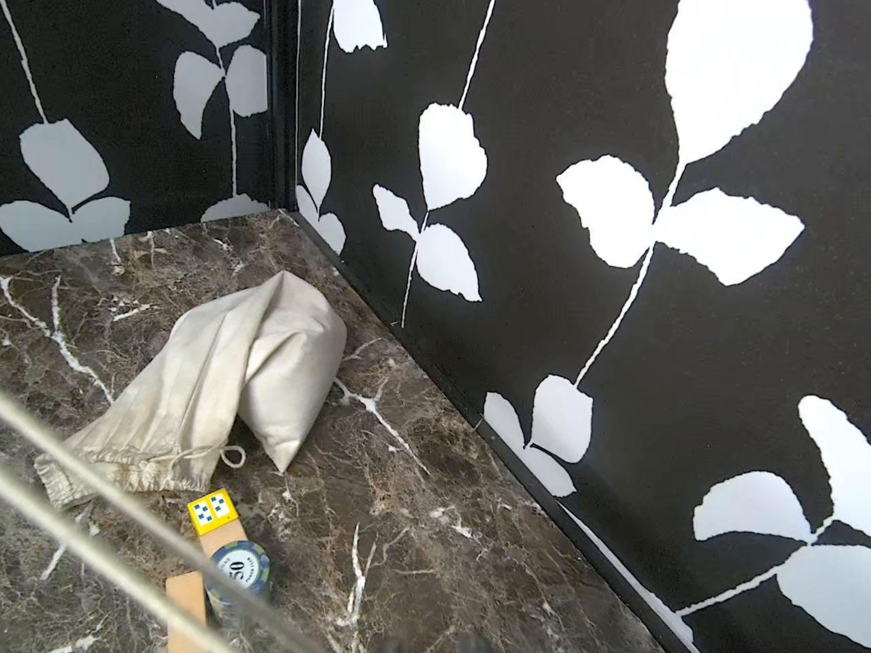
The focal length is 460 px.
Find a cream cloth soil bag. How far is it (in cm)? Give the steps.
Location: (252, 354)
Edge pixels: (166, 344), (291, 458)
Size in the image = √((291 − 166)² + (458 − 344)²) = 169 px
Real size ≈ 14.1 cm
Depth = focal length × real size ÷ size in the image = 460 × 14.1 ÷ 169 = 38.4 cm
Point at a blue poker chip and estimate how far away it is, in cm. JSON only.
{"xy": [242, 559], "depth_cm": 30.8}
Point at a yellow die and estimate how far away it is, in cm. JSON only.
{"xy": [211, 510], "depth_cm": 35.9}
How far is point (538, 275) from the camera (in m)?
0.428
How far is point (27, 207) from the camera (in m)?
0.530
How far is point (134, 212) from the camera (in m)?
0.606
